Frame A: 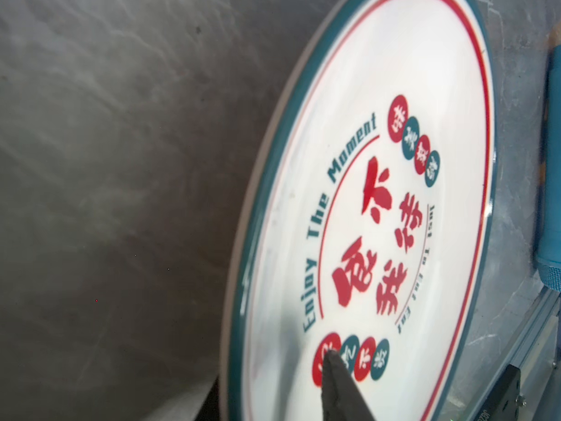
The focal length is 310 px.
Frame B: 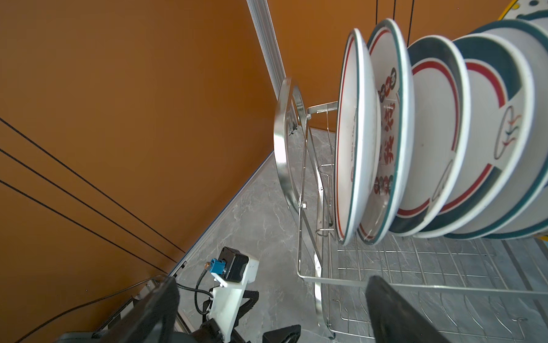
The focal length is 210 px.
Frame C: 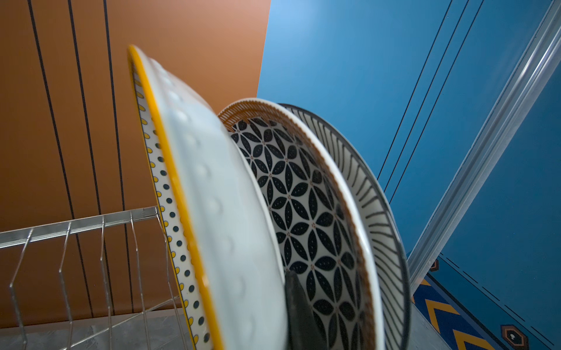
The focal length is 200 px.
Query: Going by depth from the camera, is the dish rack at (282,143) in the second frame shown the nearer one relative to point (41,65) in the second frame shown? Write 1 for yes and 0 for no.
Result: 1
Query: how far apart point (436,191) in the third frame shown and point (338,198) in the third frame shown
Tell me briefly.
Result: Roughly 63.6 centimetres in a straight line.
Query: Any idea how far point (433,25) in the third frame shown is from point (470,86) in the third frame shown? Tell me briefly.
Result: Approximately 18.1 centimetres.
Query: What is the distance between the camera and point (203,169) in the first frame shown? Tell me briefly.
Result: 9.5 centimetres from the camera.
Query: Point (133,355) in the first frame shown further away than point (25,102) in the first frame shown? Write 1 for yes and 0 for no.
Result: 1
